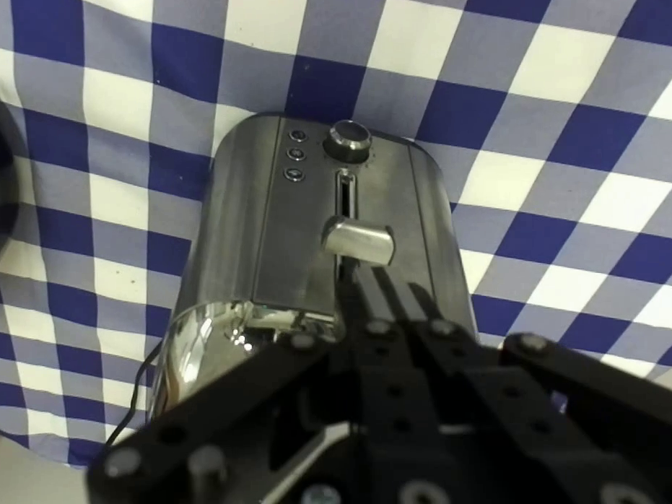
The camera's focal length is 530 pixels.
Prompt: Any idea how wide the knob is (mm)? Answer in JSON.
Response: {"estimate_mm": 26}

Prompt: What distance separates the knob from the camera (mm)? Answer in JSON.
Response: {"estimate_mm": 291}

